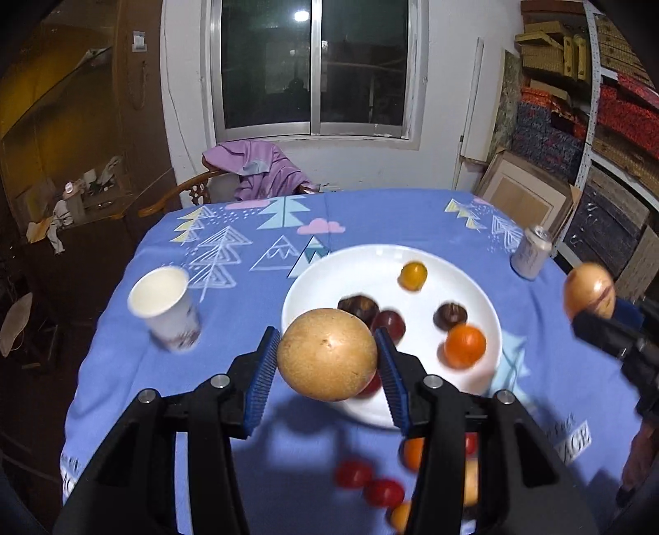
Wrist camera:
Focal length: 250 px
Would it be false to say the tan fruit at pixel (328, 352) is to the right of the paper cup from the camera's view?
no

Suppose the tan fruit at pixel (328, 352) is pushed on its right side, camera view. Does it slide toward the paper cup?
yes

